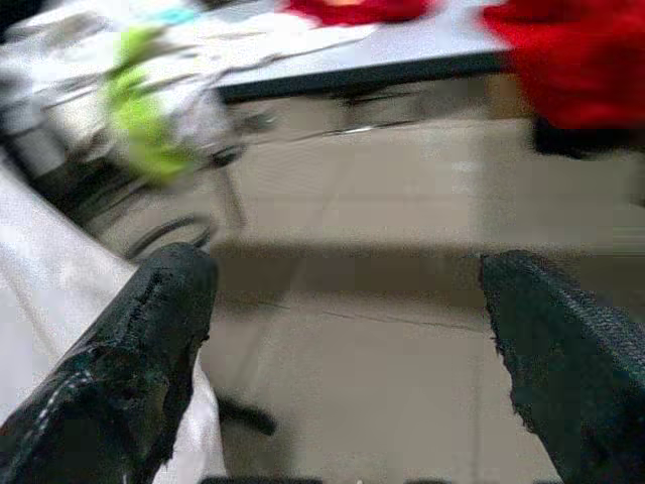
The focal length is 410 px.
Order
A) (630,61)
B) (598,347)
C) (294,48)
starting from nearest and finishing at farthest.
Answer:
(598,347) < (630,61) < (294,48)

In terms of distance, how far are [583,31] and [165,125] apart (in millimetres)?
448

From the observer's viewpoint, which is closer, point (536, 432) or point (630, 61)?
point (536, 432)

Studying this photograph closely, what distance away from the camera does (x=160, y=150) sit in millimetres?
528

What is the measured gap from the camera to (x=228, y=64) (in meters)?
0.49

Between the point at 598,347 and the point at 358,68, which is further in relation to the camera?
the point at 358,68

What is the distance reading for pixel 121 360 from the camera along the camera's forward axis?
62mm

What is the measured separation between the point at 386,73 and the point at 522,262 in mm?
373

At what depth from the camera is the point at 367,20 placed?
52.5 centimetres

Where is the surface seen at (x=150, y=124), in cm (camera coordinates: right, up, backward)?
(-21.6, 13.9, -50.8)

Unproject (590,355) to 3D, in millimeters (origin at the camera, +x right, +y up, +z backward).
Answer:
(42, -19, -64)

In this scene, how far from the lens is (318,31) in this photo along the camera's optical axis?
0.52m

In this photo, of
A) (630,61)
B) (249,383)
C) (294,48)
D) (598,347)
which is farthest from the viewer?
(249,383)

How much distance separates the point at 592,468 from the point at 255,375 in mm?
1016

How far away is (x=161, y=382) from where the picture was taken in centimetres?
6.8

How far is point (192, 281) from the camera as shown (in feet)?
0.27

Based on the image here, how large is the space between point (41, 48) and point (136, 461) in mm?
698

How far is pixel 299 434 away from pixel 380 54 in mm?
769

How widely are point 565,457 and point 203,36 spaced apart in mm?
574

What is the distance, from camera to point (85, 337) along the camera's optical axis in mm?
63

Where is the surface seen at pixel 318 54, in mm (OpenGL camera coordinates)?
(-4, 209, -469)

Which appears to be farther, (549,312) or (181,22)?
(181,22)

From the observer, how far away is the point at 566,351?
69 millimetres
